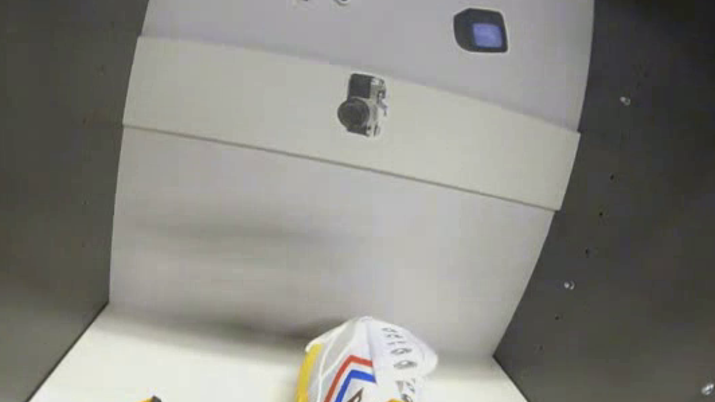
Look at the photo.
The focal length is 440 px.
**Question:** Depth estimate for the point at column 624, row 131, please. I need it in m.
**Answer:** 0.286 m

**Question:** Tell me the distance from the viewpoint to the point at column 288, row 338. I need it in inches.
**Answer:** 12.7 in

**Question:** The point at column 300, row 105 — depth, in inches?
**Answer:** 11.3 in

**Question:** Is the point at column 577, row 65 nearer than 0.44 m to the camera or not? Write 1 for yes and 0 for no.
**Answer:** 1

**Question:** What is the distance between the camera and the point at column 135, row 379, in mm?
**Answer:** 215 mm

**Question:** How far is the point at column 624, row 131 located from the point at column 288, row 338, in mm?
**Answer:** 316 mm

